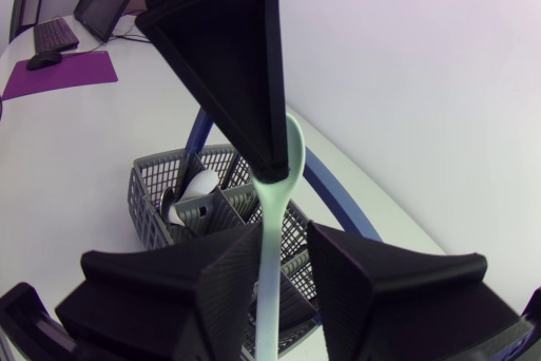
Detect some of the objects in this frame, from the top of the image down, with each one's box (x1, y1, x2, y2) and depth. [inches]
1. gray plastic cutlery basket: [128, 146, 317, 355], 10.8 in
2. white spoon: [178, 170, 219, 202], 9.2 in
3. metal spoon: [159, 187, 186, 227], 7.4 in

